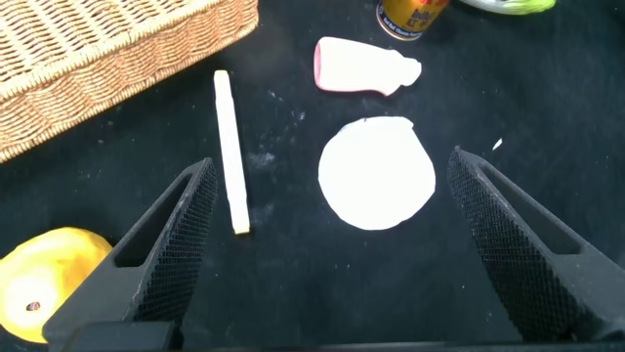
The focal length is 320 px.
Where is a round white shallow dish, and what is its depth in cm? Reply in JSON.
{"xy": [377, 172], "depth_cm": 28.1}
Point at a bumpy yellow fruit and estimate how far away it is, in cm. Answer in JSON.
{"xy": [49, 284], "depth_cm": 16.3}
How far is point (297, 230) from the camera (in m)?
0.282
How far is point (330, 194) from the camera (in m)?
0.292
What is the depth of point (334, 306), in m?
0.270
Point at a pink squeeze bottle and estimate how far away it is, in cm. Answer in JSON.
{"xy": [361, 66], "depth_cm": 31.9}
